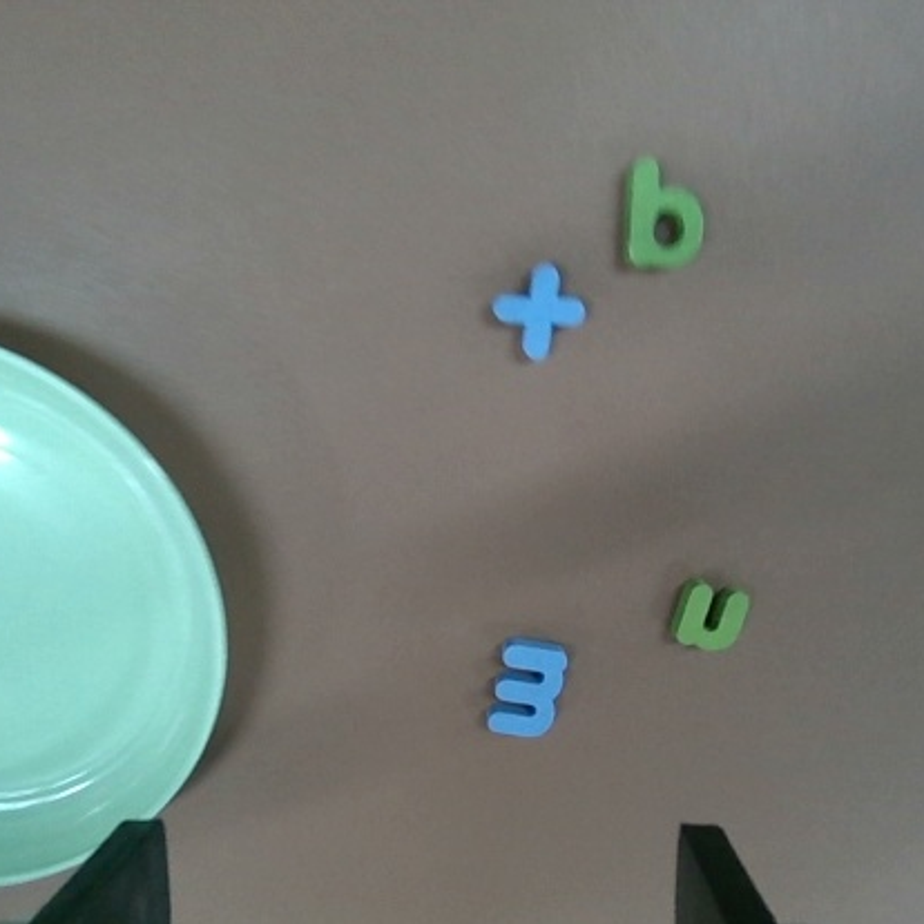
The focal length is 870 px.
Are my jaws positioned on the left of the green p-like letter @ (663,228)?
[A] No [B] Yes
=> B
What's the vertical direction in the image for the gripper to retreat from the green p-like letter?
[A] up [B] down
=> B
